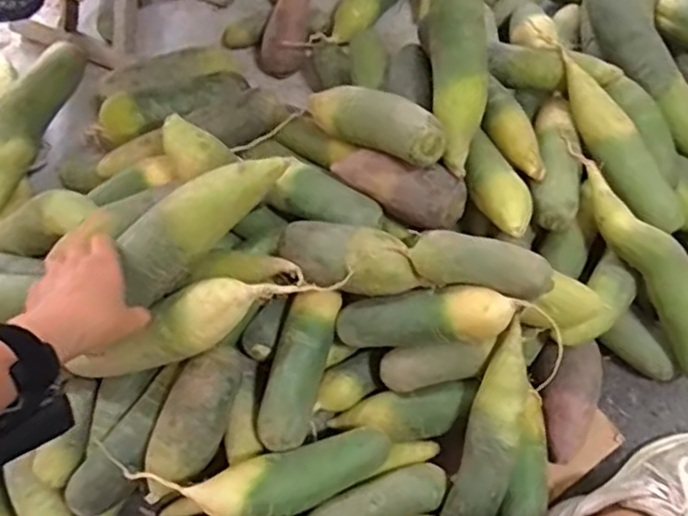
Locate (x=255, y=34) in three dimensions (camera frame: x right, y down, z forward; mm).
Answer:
(-121, -311, 953)

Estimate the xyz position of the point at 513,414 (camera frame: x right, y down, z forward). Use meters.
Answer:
(0.158, 0.145, 0.590)

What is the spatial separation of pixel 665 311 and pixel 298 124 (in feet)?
1.480

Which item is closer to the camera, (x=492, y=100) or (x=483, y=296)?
(x=483, y=296)

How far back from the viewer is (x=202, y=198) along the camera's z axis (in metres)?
0.598

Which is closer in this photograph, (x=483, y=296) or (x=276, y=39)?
(x=483, y=296)

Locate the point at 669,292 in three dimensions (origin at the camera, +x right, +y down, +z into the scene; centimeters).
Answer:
(32.2, 3.3, 61.7)

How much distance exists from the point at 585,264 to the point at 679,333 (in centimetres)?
11.7

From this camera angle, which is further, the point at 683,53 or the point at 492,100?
the point at 683,53

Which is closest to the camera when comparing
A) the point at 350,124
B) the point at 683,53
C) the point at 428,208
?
the point at 428,208

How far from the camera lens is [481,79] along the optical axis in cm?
65.7

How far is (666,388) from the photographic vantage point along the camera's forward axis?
0.683 m

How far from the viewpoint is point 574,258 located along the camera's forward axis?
67.4cm

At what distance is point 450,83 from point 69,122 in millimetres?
570

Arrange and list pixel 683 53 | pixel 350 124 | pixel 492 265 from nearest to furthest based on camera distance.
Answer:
pixel 492 265 < pixel 350 124 < pixel 683 53

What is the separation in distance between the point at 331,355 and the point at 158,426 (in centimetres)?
18.8

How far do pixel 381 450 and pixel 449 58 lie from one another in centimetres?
39.6

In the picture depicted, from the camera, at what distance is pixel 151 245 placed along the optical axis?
0.595 meters

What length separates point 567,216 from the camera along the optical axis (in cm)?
63.8

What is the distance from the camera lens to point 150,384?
705 millimetres

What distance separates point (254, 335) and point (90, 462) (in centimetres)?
19.7

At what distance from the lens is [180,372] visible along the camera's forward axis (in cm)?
66.8

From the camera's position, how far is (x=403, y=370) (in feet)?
2.120
